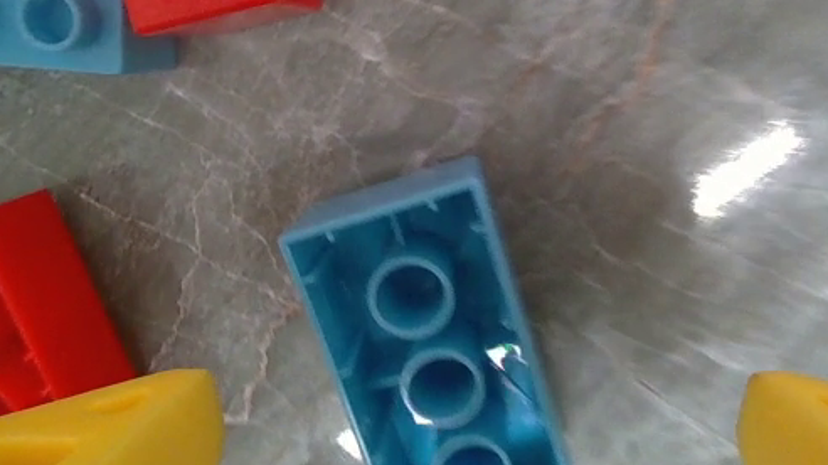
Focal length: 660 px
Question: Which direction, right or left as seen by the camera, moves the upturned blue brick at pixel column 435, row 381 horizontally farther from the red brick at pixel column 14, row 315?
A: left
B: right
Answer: B: right

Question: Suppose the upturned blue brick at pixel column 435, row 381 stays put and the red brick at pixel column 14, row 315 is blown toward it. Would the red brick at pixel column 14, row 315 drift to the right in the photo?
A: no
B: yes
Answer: B: yes

